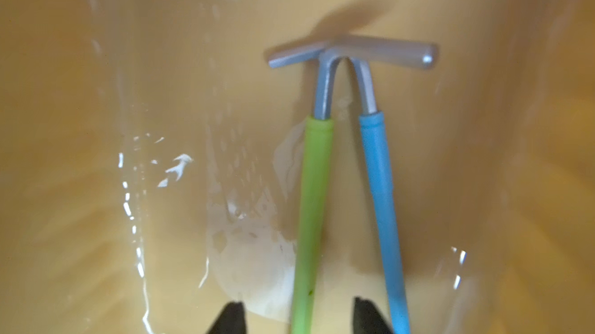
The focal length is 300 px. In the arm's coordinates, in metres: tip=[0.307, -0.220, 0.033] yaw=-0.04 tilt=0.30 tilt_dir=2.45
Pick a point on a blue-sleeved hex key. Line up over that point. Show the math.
Blue-sleeved hex key: at (380, 183)
Spot straight below the gripper: (312, 279)
Error right in the image ≈ 0.021 m
Error up in the image ≈ 0.039 m
Image right, in the arm's axes = (cos(yaw), sin(yaw)) = (cos(-0.04), sin(-0.04)) = (0.999, -0.040)
Image up, in the arm's axes = (-sin(yaw), cos(yaw)) = (0.040, 0.999)
Move = error right × image right + error up × image up = 0.021 × (0.999, -0.040) + 0.039 × (0.040, 0.999) = (0.023, 0.038) m
Target = tip + move = (0.307, -0.220) + (0.023, 0.038) = (0.330, -0.182) m
Distance to move = √(0.023² + 0.038²) = 0.044 m
Lined up before the move (within 0.02 m)? 0.044 ≥ 0.02, so no
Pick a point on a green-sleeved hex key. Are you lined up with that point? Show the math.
Green-sleeved hex key: at (313, 192)
Spot straight below the gripper: (312, 279)
Error right in the image ≈ 0.001 m
Error up in the image ≈ 0.034 m
Image right, in the arm's axes = (cos(yaw), sin(yaw)) = (cos(-0.04), sin(-0.04)) = (0.999, -0.040)
Image up, in the arm's axes = (-sin(yaw), cos(yaw)) = (0.040, 0.999)
Move = error right × image right + error up × image up = 0.001 × (0.999, -0.040) + 0.034 × (0.040, 0.999) = (0.002, 0.034) m
Target = tip + move = (0.307, -0.220) + (0.002, 0.034) = (0.309, -0.186) m
Distance to move = √(0.002² + 0.034²) = 0.034 m
Lined up (within 0.02 m)? 0.034 ≥ 0.02, so no
